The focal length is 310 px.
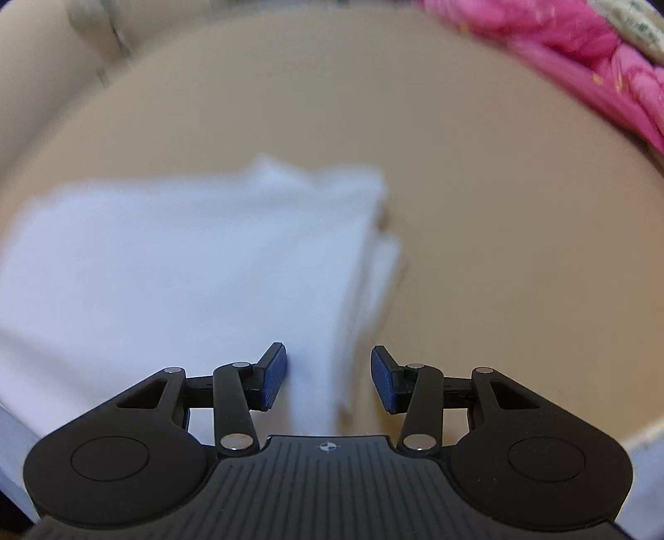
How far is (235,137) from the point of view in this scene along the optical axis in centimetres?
33.6

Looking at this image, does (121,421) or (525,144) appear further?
(525,144)

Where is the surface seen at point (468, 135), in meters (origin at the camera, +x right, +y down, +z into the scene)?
(0.182, -0.191, 0.353)

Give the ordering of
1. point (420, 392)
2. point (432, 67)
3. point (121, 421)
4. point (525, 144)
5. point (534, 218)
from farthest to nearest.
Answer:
point (432, 67) → point (525, 144) → point (534, 218) → point (420, 392) → point (121, 421)

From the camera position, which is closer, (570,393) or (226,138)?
(570,393)

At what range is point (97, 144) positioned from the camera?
1.336 feet

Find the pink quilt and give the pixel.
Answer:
(581, 50)

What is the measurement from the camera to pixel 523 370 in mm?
193

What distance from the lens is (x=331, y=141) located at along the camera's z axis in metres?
0.33

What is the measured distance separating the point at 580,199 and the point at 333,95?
0.37 metres

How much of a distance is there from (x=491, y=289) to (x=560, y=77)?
2.232ft

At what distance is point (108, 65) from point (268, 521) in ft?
8.37

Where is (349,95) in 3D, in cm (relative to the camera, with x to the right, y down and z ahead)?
(2.7, -27.3, 40.5)

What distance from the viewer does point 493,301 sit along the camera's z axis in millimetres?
228

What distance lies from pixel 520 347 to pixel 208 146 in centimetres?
38.4

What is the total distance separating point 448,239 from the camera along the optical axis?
26.3 cm

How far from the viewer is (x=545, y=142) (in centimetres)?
35.2

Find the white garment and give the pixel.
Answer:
(186, 270)

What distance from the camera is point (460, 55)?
1.773ft
